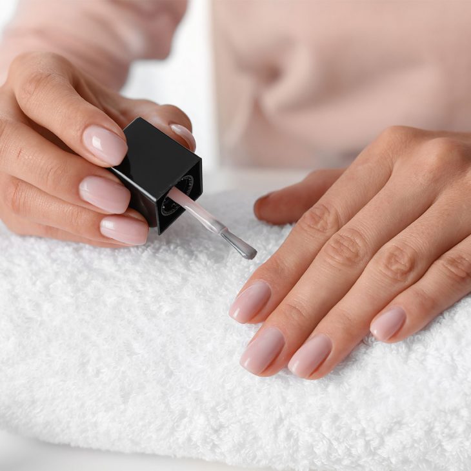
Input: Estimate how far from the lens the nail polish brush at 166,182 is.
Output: 0.258 meters
